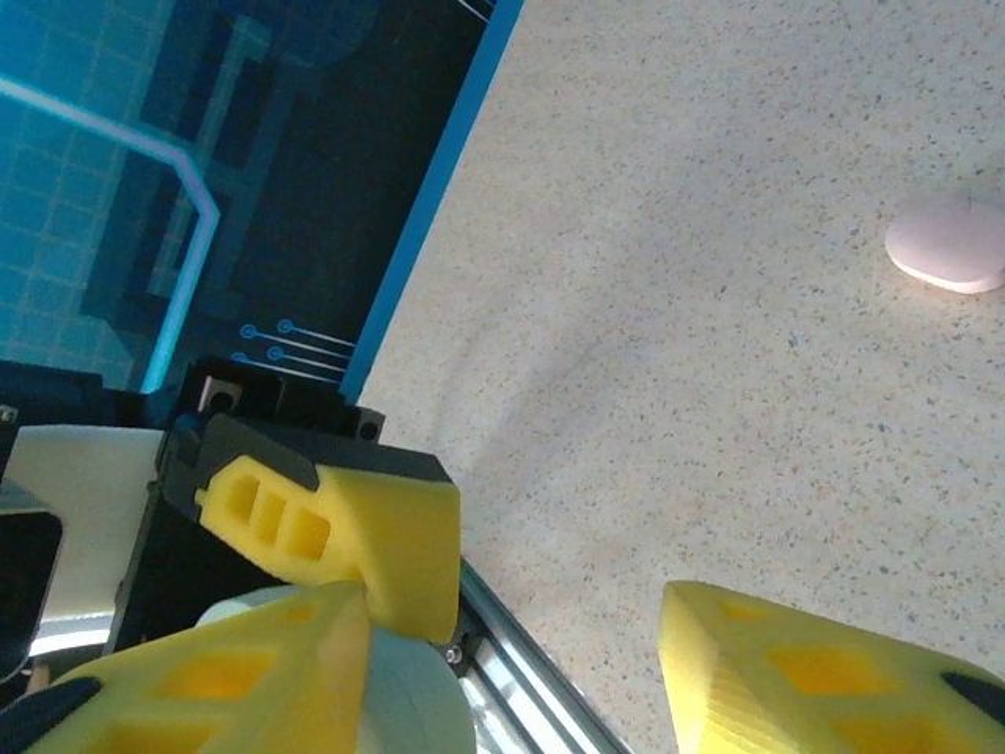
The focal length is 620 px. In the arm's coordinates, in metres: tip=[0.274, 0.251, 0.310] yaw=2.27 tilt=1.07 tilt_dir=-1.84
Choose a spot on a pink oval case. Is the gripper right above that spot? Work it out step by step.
Pink oval case: pixel (950, 244)
Spot straight below the gripper: (964, 604)
Error right in the picture: about 0.037 m (measured in the arm's xy plane; from this camera angle, the point appears left of the landing spot)
Error up in the picture: about 0.168 m
Picture right, in the arm's axes = (cos(yaw), sin(yaw)) = (cos(2.27), sin(2.27)) = (-0.644, 0.765)
Picture up, in the arm's axes = (-sin(yaw), cos(yaw)) = (-0.765, -0.644)
Move = error right * picture right + error up * picture up = 0.037 * (-0.644, 0.765) + 0.168 * (-0.765, -0.644) = (-0.152, -0.080) m
Goal = tip + move = (0.274, 0.251) + (-0.152, -0.080) = (0.122, 0.171) m
Length of the move = sqrt((-0.152)^2 + (-0.080)^2) = 0.172 m
Lined up (within 0.02 m)? 0.172 >= 0.02, so no
